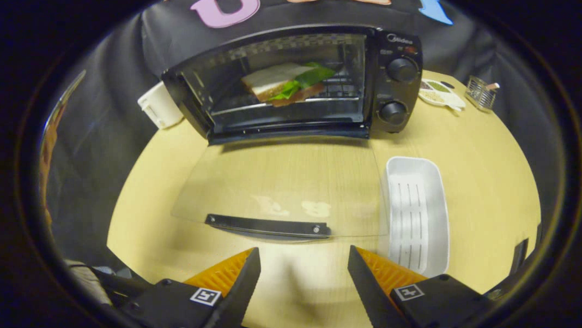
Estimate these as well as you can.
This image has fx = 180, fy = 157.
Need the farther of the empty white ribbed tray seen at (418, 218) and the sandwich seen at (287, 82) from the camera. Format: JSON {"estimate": "sandwich"}
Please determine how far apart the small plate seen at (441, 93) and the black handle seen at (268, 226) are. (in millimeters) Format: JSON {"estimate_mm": 526}
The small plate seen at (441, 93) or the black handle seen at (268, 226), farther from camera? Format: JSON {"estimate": "small plate"}
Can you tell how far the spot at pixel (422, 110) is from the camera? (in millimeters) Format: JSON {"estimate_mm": 293}
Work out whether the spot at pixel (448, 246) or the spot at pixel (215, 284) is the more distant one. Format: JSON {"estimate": "spot at pixel (448, 246)"}
